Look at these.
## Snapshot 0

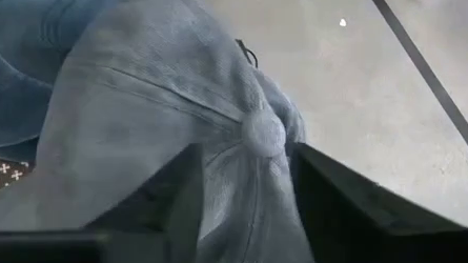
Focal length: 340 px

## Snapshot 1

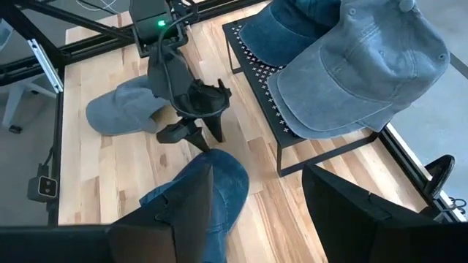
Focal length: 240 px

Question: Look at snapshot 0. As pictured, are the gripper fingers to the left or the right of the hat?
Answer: Right

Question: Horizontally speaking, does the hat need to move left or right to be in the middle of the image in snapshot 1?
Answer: Left

